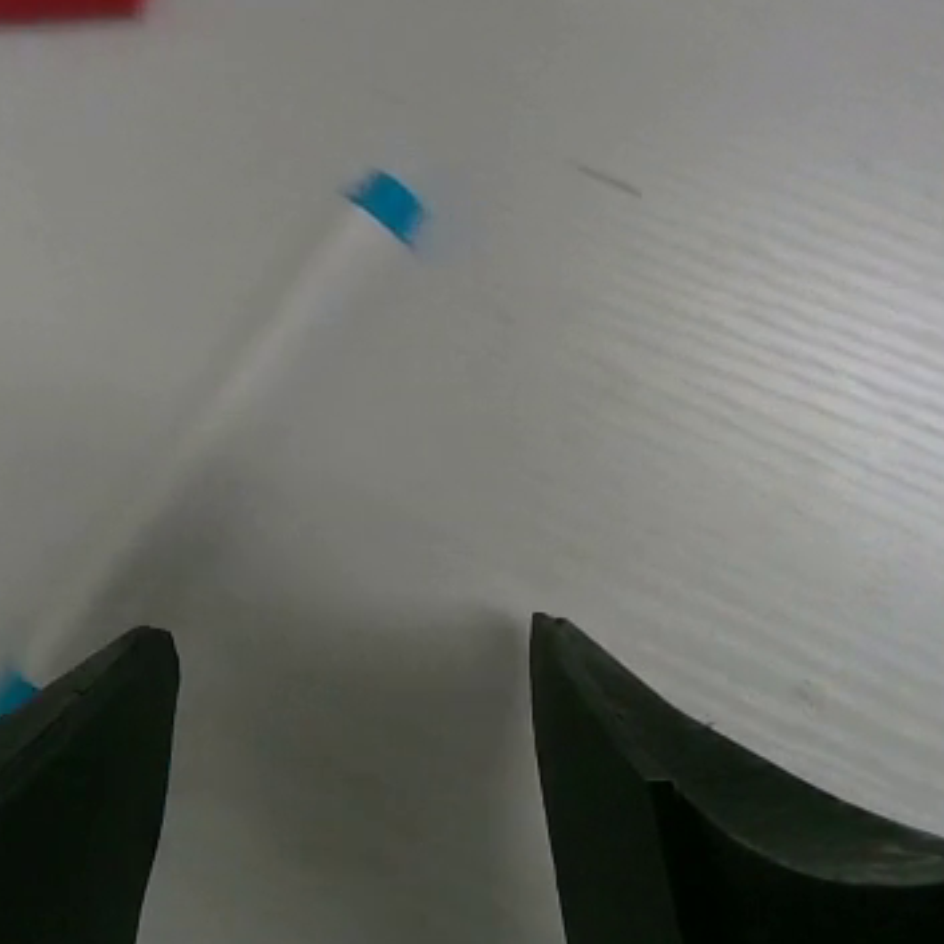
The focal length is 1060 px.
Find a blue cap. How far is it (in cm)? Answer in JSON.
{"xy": [381, 193], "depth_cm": 15.3}
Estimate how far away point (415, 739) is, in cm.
16.2
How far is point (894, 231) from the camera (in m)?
0.153
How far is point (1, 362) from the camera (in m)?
0.167
